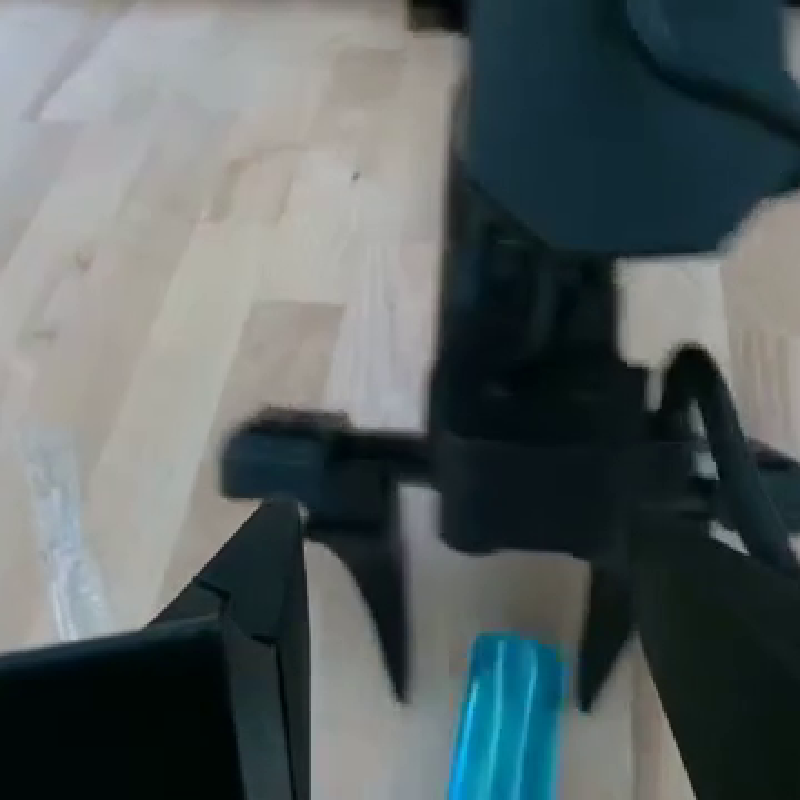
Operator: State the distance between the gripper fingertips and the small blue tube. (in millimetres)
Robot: Looks like 161 mm.
